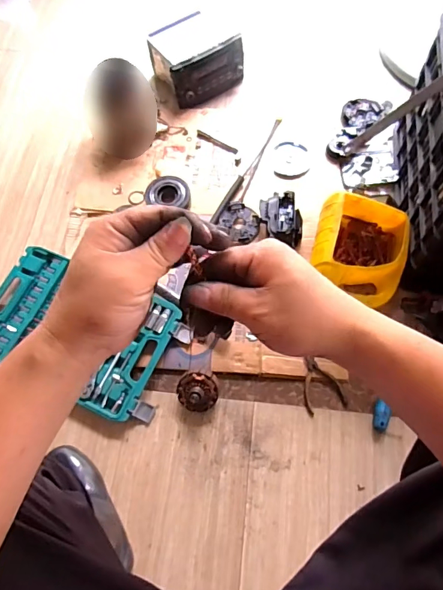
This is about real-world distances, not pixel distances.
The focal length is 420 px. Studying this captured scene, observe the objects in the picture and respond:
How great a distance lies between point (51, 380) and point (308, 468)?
62.5 cm

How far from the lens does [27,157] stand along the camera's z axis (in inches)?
43.67

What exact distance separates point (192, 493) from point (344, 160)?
2.689ft

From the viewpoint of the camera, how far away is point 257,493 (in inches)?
29.79

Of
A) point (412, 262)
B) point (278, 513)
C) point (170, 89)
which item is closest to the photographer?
point (278, 513)

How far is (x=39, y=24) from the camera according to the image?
1.38m

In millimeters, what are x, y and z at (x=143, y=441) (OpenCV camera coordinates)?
(-148, 276, 796)

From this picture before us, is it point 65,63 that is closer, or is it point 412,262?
point 412,262

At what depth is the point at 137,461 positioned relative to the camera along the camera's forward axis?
0.78 meters

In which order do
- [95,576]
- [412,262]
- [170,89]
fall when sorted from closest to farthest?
[95,576]
[412,262]
[170,89]

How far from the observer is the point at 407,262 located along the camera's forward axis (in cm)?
85.0

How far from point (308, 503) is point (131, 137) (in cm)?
92.1

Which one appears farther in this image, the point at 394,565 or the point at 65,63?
the point at 65,63

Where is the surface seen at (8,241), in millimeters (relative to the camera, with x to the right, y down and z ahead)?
(-502, -125, 994)

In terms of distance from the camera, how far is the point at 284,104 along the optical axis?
3.723 feet

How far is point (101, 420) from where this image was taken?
81.2 cm

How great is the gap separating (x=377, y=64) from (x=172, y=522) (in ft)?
4.18

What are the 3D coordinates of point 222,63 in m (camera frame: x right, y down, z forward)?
(0.002, -0.614, 1.118)

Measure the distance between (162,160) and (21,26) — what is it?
2.632 ft

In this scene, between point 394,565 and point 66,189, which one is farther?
point 66,189

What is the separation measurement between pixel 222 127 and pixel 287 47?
368mm

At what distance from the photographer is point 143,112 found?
1057mm

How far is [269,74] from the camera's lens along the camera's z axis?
47.21 inches
